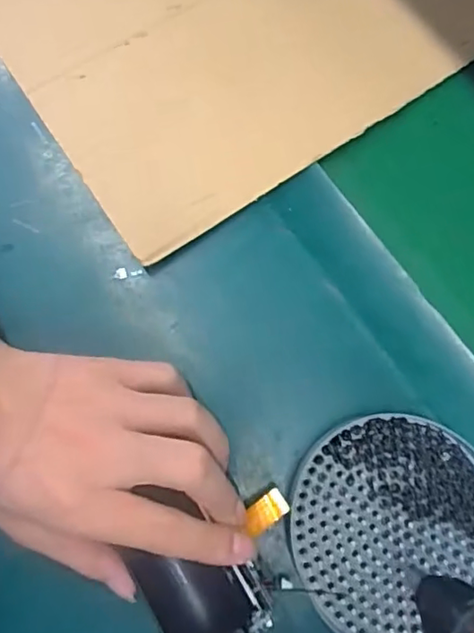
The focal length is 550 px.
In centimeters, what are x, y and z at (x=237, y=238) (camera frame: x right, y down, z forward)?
(-0.1, -5.4, 35.4)

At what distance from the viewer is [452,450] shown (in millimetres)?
328

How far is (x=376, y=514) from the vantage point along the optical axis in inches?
12.81

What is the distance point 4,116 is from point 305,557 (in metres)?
0.329

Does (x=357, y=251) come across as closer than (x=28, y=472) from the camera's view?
No

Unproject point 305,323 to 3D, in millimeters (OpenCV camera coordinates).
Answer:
(41, 0, 349)

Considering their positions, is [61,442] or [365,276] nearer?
[61,442]

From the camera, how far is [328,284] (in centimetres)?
35.1

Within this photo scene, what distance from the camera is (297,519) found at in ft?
1.063

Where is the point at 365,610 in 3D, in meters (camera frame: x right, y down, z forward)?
(0.064, 0.144, 0.319)

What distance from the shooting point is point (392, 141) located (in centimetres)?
38.0

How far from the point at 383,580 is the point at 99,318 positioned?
21.1cm

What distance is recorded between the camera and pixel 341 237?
1.153 ft

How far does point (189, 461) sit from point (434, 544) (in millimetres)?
147

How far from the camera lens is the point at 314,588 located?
0.321 metres

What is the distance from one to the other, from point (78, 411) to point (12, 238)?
0.139m

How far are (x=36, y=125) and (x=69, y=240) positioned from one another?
0.087 meters

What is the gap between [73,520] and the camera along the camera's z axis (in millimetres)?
267

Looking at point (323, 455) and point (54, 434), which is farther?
point (323, 455)

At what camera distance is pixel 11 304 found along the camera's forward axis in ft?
1.135

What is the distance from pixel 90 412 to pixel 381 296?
0.597 ft
